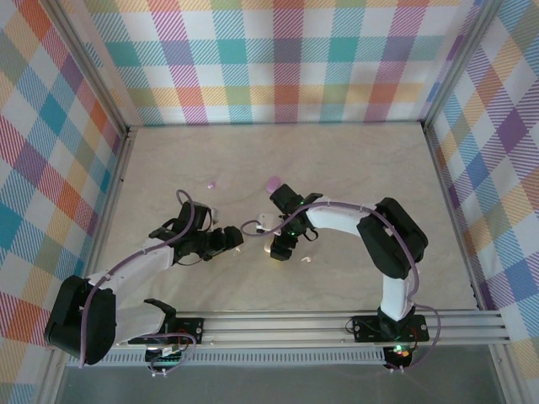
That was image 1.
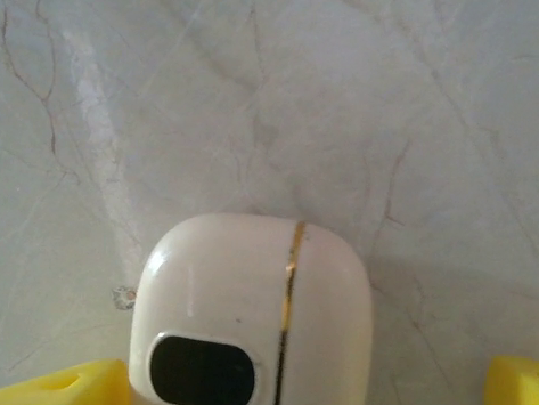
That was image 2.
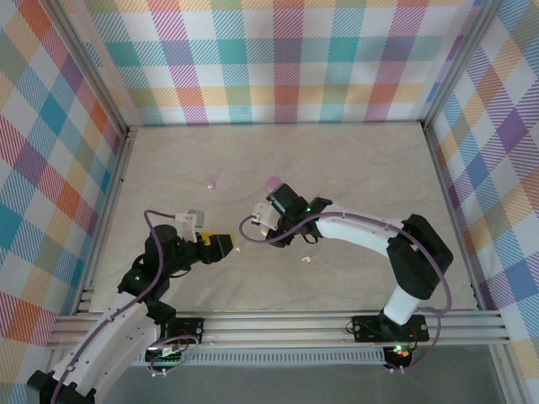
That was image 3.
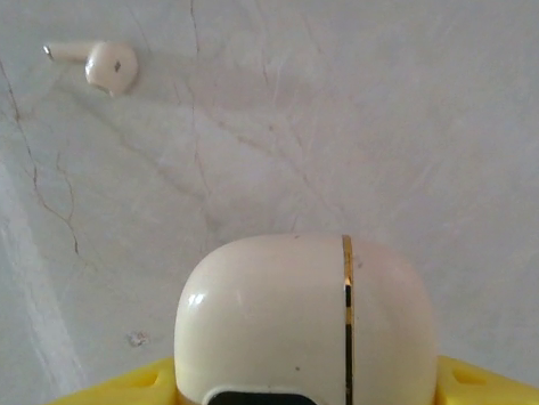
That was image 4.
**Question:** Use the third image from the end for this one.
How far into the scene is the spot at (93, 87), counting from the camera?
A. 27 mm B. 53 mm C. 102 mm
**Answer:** C

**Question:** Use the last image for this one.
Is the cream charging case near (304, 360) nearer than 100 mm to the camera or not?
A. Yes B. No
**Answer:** A

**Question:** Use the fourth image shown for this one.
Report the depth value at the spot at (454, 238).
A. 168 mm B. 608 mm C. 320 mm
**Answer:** A

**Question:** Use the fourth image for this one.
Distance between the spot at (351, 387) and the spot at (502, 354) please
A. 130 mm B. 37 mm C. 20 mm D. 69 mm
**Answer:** A

